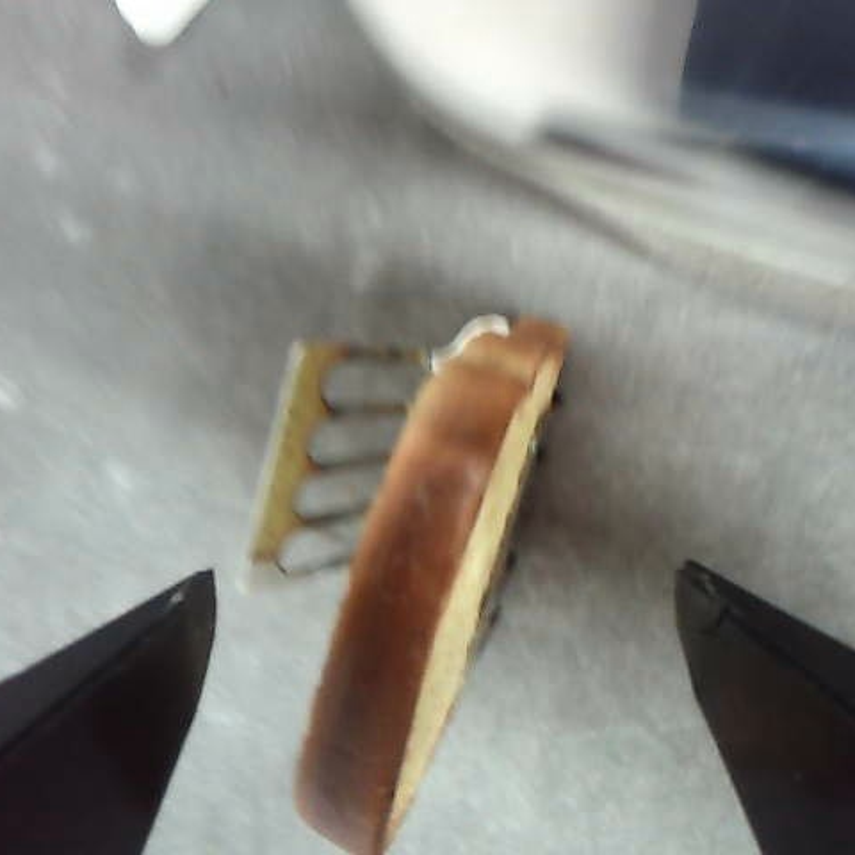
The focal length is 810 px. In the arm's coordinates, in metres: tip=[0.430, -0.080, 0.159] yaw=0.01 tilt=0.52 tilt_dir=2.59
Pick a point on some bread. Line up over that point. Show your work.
Bread: pixel (426, 588)
Going straight down, the gripper lands at: (457, 586)
Error right in the image ≈ -0.005 m
Error up in the image ≈ -0.001 m
Image right, in the arm's axes = (cos(yaw), sin(yaw)) = (cos(0.01), sin(0.01)) = (1.000, 0.010)
Image up, in the arm's axes = (-sin(yaw), cos(yaw)) = (-0.010, 1.000)
Move = error right · image right + error up · image up = -0.005 · (1.000, 0.010) + (-0.001) · (-0.010, 1.000) = (-0.005, -0.001) m
Target = tip + move = (0.430, -0.080) + (-0.005, -0.001) = (0.425, -0.081) m
Distance to move = √((-0.005)² + (-0.001)²) = 0.005 m
Lined up already (within 0.02 m)? 0.005 < 0.02, so yes
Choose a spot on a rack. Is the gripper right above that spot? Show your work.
Rack: pixel (332, 467)
Going straight down, the gripper lands at: (457, 586)
Error right in the image ≈ -0.108 m
Error up in the image ≈ -0.001 m
Image right, in the arm's axes = (cos(yaw), sin(yaw)) = (cos(0.01), sin(0.01)) = (1.000, 0.010)
Image up, in the arm's axes = (-sin(yaw), cos(yaw)) = (-0.010, 1.000)
Move = error right · image right + error up · image up = -0.108 · (1.000, 0.010) + (-0.001) · (-0.010, 1.000) = (-0.108, -0.002) m
Target = tip + move = (0.430, -0.080) + (-0.108, -0.002) = (0.322, -0.082) m
Distance to move = √((-0.108)² + (-0.002)²) = 0.108 m
Lined up (within 0.02 m)? 0.108 ≥ 0.02, so no
